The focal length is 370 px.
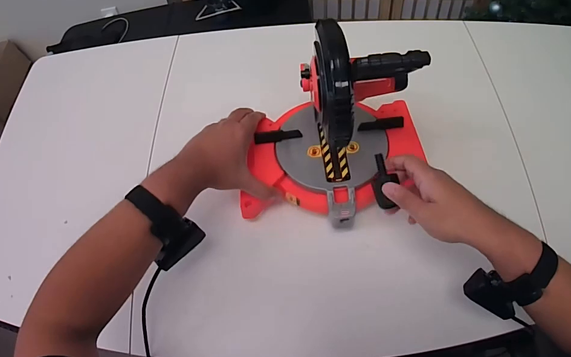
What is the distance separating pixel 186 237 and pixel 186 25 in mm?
969

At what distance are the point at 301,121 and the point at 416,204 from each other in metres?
0.22

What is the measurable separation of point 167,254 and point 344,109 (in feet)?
0.84

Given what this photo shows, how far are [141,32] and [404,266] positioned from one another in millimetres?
1176

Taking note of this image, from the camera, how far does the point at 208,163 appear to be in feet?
1.38

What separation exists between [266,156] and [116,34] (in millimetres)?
1035

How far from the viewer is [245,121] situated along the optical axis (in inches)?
18.50

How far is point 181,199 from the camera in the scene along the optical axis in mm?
396

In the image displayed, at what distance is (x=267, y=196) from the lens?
463 mm

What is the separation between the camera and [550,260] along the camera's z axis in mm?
298

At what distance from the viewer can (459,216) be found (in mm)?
331

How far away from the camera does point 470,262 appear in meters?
0.45

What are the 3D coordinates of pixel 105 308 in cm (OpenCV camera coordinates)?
(-18.3, 13.9, 33.3)

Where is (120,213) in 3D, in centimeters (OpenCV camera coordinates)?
(-17.3, 4.1, 36.3)

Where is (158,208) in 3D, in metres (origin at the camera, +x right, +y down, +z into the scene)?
(-0.134, 0.034, 0.376)

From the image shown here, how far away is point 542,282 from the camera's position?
0.971ft

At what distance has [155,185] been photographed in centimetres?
38.5
